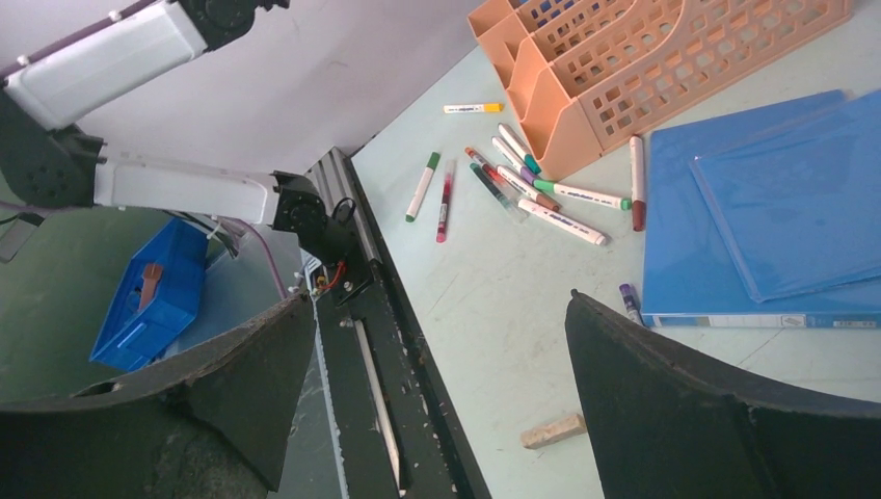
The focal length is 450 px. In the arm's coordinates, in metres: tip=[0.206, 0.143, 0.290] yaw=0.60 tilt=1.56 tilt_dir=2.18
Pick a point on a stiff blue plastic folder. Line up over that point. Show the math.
Stiff blue plastic folder: at (791, 186)
Going straight down, the gripper lands at: (642, 463)
Error right in the image ≈ 0.173 m
Error up in the image ≈ 0.185 m
Image right, in the arm's axes = (cos(yaw), sin(yaw)) = (cos(0.60), sin(0.60)) = (0.825, 0.565)
Image up, in the arm's axes = (-sin(yaw), cos(yaw)) = (-0.565, 0.825)
Move = error right × image right + error up × image up = 0.173 × (0.825, 0.565) + 0.185 × (-0.565, 0.825) = (0.038, 0.250) m
New position = tip + move = (0.206, 0.143) + (0.038, 0.250) = (0.244, 0.393) m
Distance to move = √(0.038² + 0.250²) = 0.253 m
Lined up before the move (within 0.02 m)? 0.253 ≥ 0.02, so no
